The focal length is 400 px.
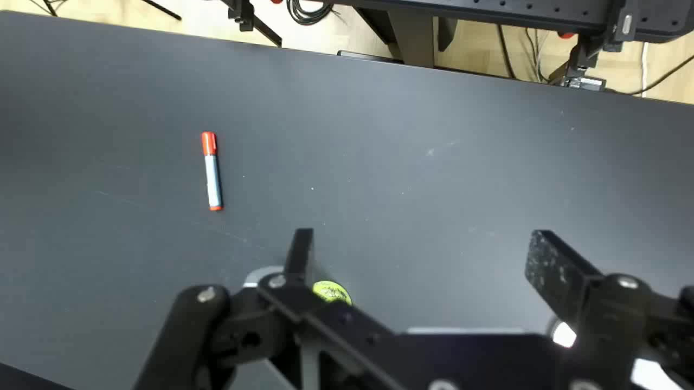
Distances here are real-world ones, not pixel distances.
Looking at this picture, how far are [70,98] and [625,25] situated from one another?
33.76 inches

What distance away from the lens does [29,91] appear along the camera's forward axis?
738mm

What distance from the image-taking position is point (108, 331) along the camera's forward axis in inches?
29.82

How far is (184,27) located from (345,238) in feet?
4.49

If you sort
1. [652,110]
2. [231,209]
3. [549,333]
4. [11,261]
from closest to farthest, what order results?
[652,110] → [549,333] → [231,209] → [11,261]

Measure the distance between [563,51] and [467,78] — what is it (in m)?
0.91

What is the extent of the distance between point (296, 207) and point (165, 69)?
1.073 ft

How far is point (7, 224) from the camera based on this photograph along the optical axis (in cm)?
78.2

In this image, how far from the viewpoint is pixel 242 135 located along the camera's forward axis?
658mm

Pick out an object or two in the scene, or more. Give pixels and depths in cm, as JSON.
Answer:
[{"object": "red marker", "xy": [212, 173], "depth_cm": 66.4}, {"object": "table", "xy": [380, 162], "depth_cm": 61.4}]

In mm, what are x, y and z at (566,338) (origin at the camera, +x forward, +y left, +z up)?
(563, -308, -200)

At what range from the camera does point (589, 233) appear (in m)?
0.56

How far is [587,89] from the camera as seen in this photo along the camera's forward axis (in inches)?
21.47

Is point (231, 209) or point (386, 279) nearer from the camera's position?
point (386, 279)

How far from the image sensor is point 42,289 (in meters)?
0.78

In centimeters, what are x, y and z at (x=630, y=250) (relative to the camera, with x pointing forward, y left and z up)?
(55.4, -39.2, -7.4)

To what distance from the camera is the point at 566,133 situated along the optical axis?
55.6cm

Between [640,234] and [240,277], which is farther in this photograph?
[240,277]
